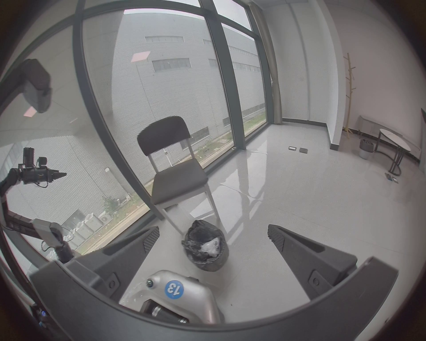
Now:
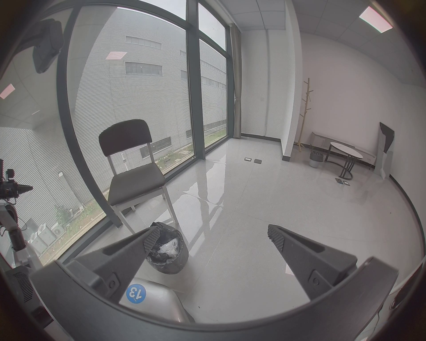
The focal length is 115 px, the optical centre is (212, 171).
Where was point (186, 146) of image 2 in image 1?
[224, 134]
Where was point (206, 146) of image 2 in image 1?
[245, 135]
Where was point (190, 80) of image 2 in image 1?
[221, 67]
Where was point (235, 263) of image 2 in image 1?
[274, 265]
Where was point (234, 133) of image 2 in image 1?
[274, 118]
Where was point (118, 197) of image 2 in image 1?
[160, 196]
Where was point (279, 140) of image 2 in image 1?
[325, 124]
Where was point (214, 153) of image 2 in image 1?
[255, 142]
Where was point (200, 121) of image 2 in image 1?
[237, 109]
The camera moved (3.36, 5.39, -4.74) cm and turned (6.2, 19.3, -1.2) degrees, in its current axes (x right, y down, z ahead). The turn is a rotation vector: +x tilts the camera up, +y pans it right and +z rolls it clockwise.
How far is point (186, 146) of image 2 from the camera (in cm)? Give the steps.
In image 1: (224, 134)
Lens distortion: small
With the camera's turn undone = (224, 134) rotated by (-6.2, -19.3, 1.2) degrees = (186, 147)
Parallax in y = 147 - 146 = 1 px, too small to triangulate
Depth ≈ 165.2 cm
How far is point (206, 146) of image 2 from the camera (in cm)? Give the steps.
In image 1: (245, 135)
Lens distortion: small
With the camera's turn undone = (245, 135) rotated by (-6.2, -19.3, 1.2) degrees = (206, 150)
Parallax in y = 150 - 146 = 4 px, too small to triangulate
Depth ≈ 214.5 cm
